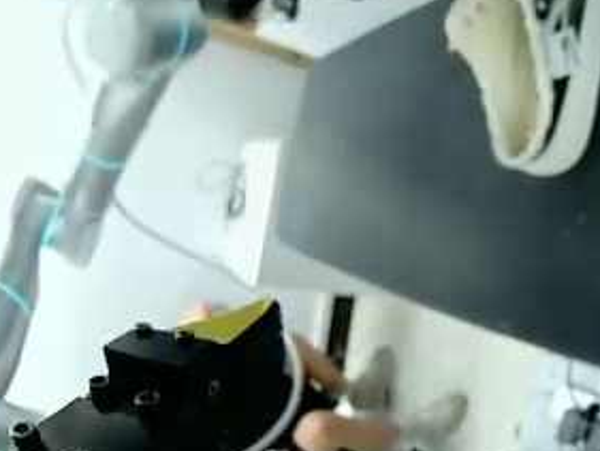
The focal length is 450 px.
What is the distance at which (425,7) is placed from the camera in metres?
0.54

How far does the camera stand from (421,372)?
1.54 m

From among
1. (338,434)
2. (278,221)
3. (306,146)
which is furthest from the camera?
(338,434)

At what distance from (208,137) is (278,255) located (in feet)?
1.83

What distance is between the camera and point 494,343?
124.5 centimetres

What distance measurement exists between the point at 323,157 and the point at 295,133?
0.520 feet

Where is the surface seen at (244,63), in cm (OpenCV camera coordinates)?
(-23.5, -59.8, 165.1)

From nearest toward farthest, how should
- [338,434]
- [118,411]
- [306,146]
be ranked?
1. [118,411]
2. [306,146]
3. [338,434]

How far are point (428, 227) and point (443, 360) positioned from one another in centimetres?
111.8

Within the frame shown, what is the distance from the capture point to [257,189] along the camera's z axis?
1489 millimetres

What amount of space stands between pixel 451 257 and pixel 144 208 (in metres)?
1.39

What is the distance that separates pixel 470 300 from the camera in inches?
16.03

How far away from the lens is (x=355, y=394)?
170.7cm

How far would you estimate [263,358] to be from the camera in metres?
0.11

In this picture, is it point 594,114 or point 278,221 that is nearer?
point 594,114

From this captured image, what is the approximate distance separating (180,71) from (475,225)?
4.669ft

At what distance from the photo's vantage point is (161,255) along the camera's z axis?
5.435 ft

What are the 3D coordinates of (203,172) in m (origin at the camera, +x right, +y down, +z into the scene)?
(-0.366, -0.185, 1.672)

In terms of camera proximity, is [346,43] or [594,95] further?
[346,43]

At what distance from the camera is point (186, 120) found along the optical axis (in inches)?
63.65

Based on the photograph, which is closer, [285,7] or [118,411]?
[118,411]

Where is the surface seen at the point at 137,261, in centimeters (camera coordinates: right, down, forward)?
(-61.7, 15.1, 162.6)

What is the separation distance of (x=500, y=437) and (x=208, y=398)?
138.7cm
